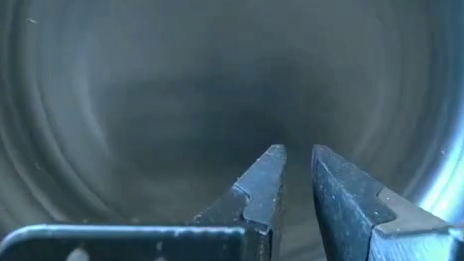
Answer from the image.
**fingertips to the dark grey plate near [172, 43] under 8.3 centimeters?**
Yes

